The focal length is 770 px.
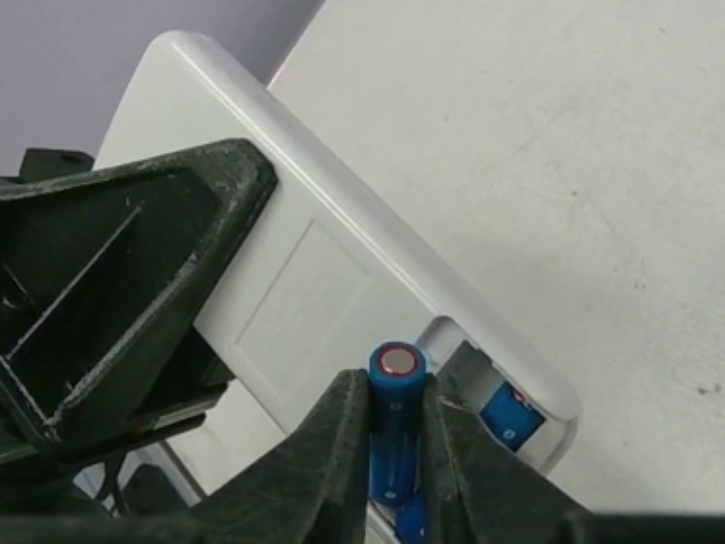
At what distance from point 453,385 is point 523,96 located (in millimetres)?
338

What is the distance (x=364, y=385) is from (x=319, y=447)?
0.034 m

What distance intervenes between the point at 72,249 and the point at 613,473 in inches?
9.65

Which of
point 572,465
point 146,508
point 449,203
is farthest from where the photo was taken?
point 146,508

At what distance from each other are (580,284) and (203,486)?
10.66 inches

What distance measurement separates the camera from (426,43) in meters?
0.514

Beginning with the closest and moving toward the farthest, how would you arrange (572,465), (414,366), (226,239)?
(414,366) → (226,239) → (572,465)

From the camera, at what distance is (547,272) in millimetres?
389

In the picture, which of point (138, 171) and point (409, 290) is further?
point (138, 171)

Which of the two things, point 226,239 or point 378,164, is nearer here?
point 226,239

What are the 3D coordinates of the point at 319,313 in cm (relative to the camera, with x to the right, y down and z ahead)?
(-0.9, 0.9, 16.2)

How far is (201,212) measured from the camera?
0.171 metres

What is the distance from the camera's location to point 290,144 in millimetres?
167

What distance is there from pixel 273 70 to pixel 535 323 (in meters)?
0.365

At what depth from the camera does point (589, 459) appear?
1.108 feet

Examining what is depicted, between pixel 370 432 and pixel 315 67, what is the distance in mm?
475

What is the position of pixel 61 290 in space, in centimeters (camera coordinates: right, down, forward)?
(-7.6, 0.5, 19.8)

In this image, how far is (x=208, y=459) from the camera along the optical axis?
493mm

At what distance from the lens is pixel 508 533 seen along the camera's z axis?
7.3 centimetres

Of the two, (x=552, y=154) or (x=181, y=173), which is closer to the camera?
(x=181, y=173)

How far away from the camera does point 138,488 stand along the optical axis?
0.504 m

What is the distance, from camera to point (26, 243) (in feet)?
0.665

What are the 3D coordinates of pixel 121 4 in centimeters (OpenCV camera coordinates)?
(-17.9, -19.8, 58.6)
